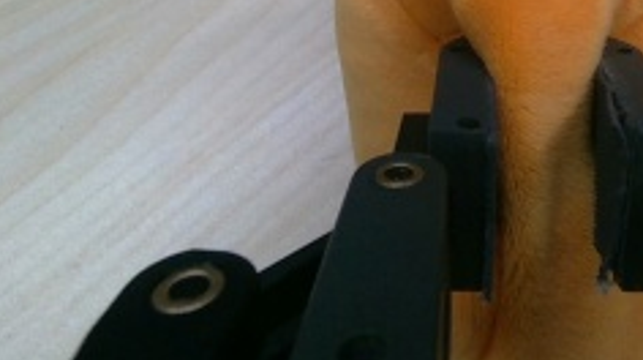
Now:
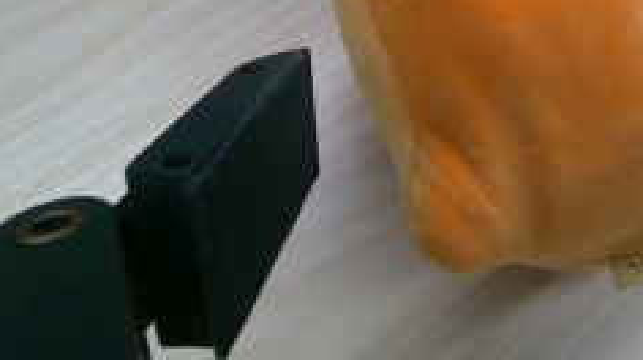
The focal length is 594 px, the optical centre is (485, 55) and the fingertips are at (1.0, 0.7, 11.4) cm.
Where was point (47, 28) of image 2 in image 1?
[60, 78]
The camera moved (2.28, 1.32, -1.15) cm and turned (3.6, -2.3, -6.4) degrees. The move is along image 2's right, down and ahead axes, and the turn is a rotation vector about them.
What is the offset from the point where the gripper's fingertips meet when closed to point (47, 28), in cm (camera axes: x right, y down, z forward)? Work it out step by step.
Match in image 1: (60, 78)
Lens distortion: small
Without the rotation = (60, 78) rotated by (-3.6, 2.3, 6.4) degrees = (92, 69)
Parallax in x = 92 − 47 = 45 px
Pixels from centre = 92 − 485 = -393 px
Depth = (focal length × move right − pixels from centre × move ahead) ÷ parallax = (594 × 2.28 − (-393) × (-1.15)) ÷ 45 = (1354.32 − 451.95) ÷ 45 = 902.37 ÷ 45 = 20.1 cm
Right of the camera ≈ -15.0 cm
Down from the camera ≈ -0.9 cm
Offset = (right, down, depth) − fingertips = (-15.0, -0.9, 20.1) − (1.0, 0.7, 11.4) = (-16.0, -1.6, 8.7) cm
Between the fingers? no
